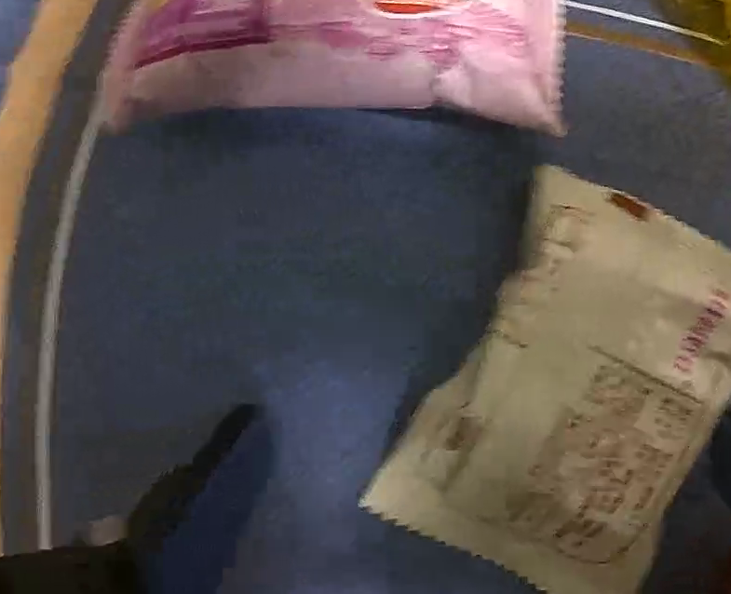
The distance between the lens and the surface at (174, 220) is 12.0 cm.
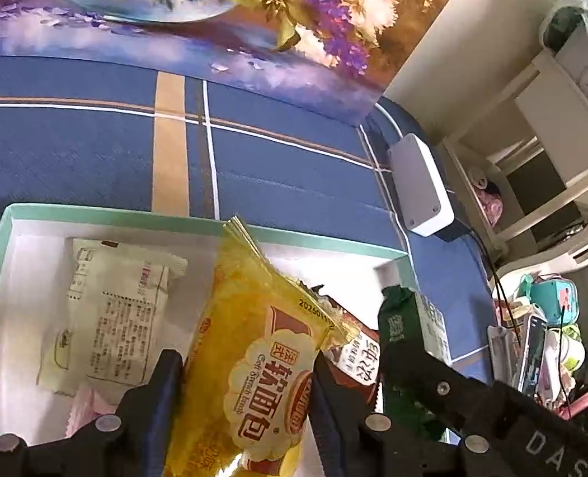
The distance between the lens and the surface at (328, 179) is 32.3 cm.
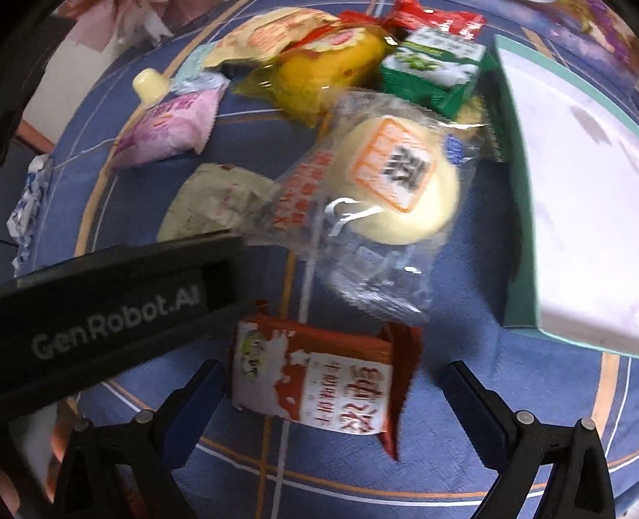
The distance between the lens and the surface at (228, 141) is 15.1 cm.
